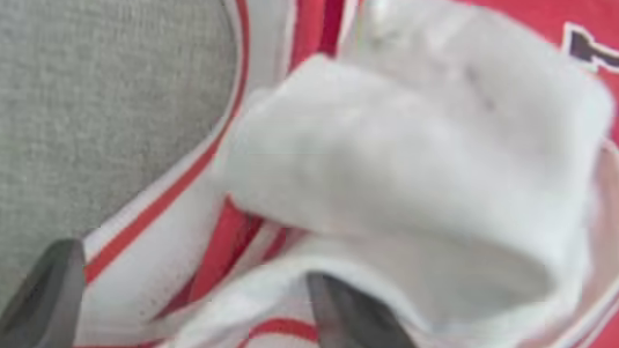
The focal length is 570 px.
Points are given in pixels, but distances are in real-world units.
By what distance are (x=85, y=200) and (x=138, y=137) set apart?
0.058 ft

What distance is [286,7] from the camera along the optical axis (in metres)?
0.126

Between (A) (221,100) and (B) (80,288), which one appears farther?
(A) (221,100)

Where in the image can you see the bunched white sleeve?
[430,133]

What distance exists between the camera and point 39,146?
10.5cm

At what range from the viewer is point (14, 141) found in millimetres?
102

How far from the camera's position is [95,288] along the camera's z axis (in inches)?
4.16

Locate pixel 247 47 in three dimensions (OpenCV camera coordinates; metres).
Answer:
(-0.014, -0.028, 0.127)

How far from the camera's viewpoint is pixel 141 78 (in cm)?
11.7

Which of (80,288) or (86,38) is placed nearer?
(80,288)

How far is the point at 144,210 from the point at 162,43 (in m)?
0.037

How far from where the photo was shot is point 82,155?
10.9 centimetres

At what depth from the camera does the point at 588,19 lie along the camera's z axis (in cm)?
17.8

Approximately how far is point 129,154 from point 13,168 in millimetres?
24

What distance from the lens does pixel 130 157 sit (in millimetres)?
115

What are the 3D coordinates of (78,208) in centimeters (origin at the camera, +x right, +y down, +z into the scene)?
(-4.7, 0.7, 10.9)
